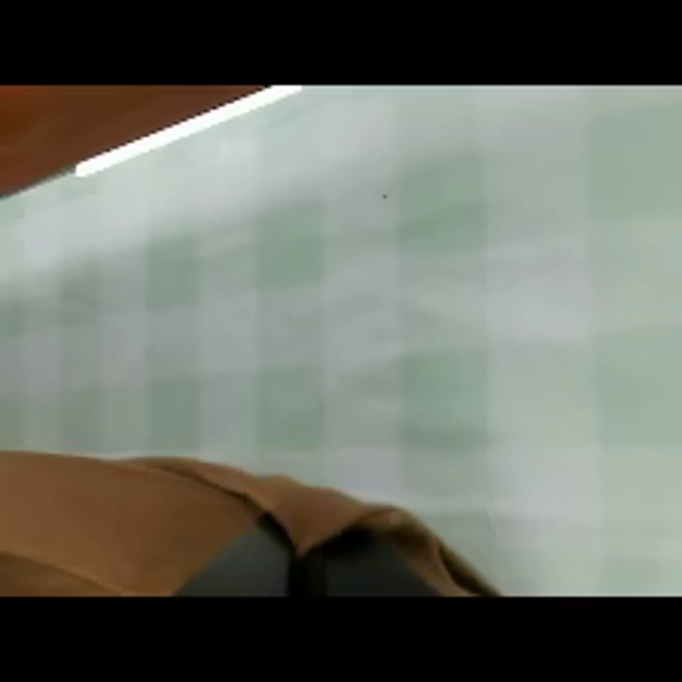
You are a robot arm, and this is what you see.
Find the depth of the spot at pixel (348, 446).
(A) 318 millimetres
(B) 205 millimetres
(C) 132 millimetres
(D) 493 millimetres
A
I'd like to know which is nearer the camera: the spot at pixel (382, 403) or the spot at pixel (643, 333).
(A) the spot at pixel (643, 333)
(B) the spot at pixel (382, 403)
A
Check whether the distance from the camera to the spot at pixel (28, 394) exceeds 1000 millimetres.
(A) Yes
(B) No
B
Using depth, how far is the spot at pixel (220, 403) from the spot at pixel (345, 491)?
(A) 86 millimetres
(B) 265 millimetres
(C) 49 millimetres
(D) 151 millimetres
A
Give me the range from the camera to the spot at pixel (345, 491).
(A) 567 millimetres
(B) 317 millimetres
B
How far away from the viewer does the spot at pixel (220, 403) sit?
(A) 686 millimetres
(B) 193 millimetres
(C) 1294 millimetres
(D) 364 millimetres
D
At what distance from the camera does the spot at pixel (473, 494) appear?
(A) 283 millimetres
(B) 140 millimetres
A
